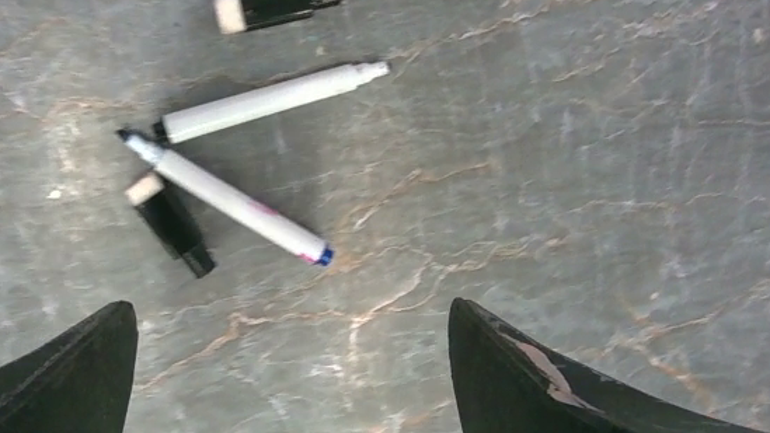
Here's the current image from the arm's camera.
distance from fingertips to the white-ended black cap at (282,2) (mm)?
Estimated at 104 mm.
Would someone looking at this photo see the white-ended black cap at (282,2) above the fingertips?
Yes.
